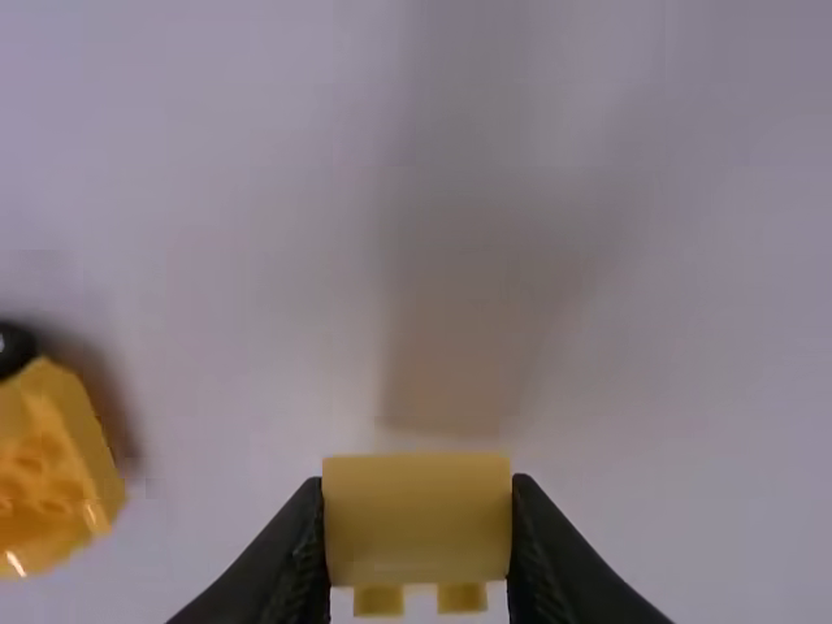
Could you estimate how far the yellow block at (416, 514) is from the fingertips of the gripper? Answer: Around 1.1 cm, I'd say.
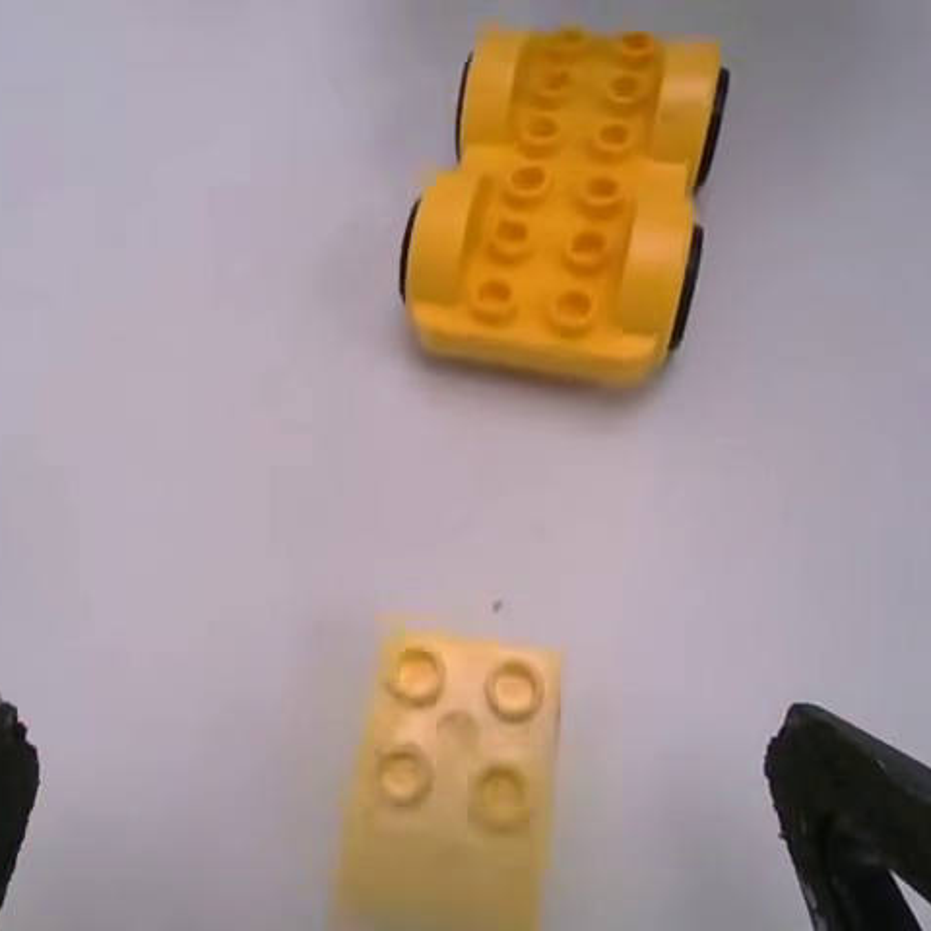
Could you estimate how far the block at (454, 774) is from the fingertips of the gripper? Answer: Around 3.1 cm, I'd say.
